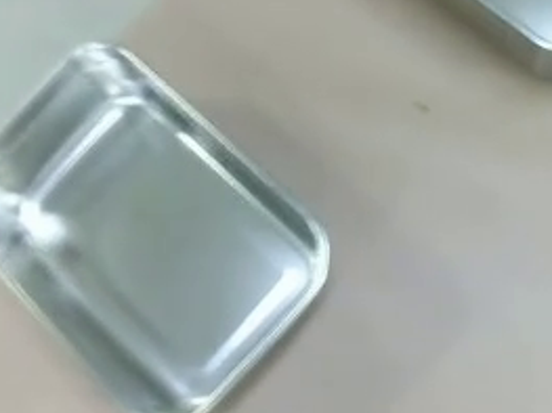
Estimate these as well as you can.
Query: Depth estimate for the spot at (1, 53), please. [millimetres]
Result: 1568 mm
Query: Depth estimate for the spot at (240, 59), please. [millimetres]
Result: 437 mm
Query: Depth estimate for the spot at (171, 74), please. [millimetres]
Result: 443 mm
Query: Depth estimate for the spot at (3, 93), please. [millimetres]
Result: 1544 mm
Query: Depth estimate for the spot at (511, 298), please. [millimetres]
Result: 378 mm
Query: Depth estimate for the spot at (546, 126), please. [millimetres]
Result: 395 mm
